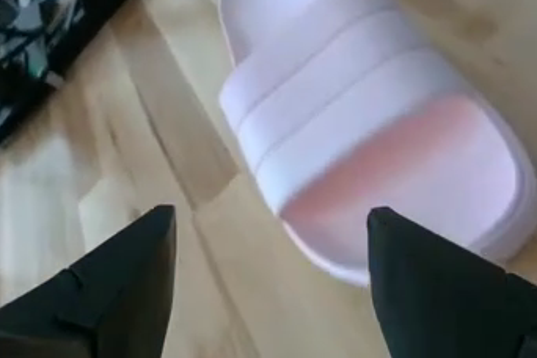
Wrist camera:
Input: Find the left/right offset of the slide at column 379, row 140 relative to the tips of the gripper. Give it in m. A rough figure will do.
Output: 0.05m right.
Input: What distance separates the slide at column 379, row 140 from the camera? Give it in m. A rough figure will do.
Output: 0.21m.
